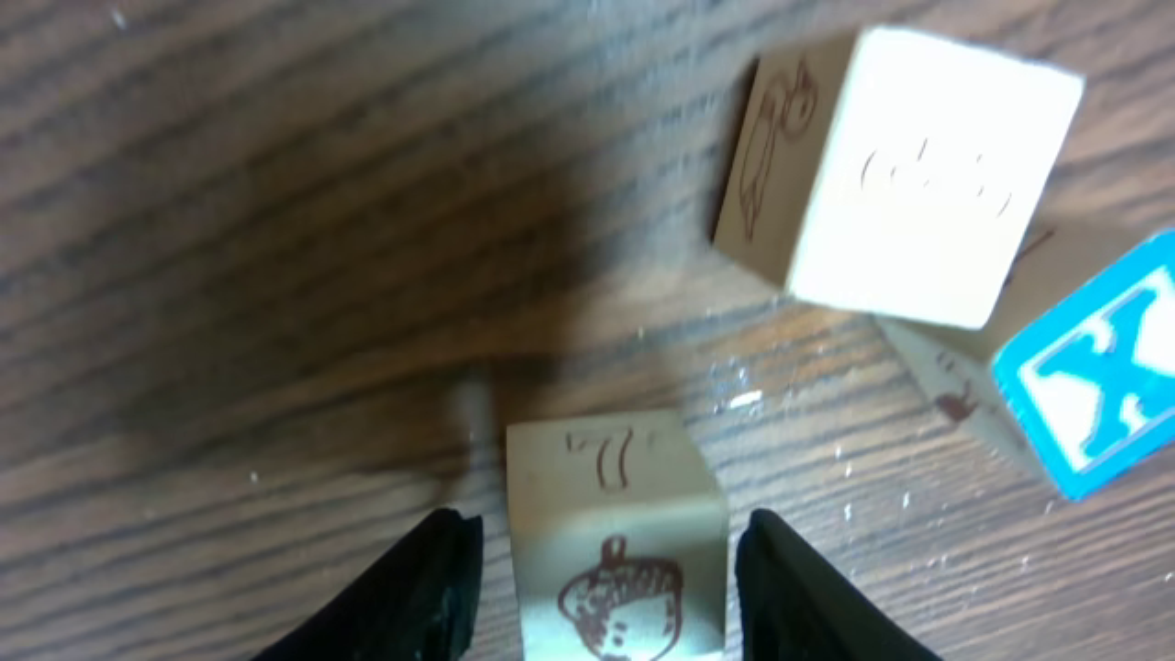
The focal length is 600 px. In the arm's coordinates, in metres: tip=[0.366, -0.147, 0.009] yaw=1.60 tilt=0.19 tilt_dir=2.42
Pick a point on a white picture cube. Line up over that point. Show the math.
White picture cube: pixel (907, 125)
Spot straight below the gripper: (583, 542)
Offset right in the image ≈ 0.034 m
Offset up in the image ≈ 0.063 m
Image right, in the arm's axes = (cos(yaw), sin(yaw)) = (cos(1.60), sin(1.60)) = (-0.029, 1.000)
Image up, in the arm's axes = (-sin(yaw), cos(yaw)) = (-1.000, -0.029)
Move = offset right × image right + offset up × image up = 0.034 × (-0.029, 1.000) + 0.063 × (-1.000, -0.029) = (-0.064, 0.032) m
Target = tip + move = (0.366, -0.147) + (-0.064, 0.032) = (0.302, -0.115) m
Length of the move = √((-0.064)² + 0.032²) = 0.072 m
Lined up before moving (within 0.02 m)? 0.072 ≥ 0.02, so no
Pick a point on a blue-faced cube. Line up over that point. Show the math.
Blue-faced cube: pixel (1054, 382)
Spot straight below the gripper: (583, 542)
Offset right in the image ≈ 0.063 m
Offset up in the image ≈ 0.030 m
Image right, in the arm's axes = (cos(yaw), sin(yaw)) = (cos(1.60), sin(1.60)) = (-0.029, 1.000)
Image up, in the arm's axes = (-sin(yaw), cos(yaw)) = (-1.000, -0.029)
Move = offset right × image right + offset up × image up = 0.063 × (-0.029, 1.000) + 0.030 × (-1.000, -0.029) = (-0.032, 0.062) m
Target = tip + move = (0.366, -0.147) + (-0.032, 0.062) = (0.334, -0.085) m
Length of the move = √((-0.032)² + 0.062²) = 0.070 m
Lined up before moving (within 0.02 m)? 0.070 ≥ 0.02, so no
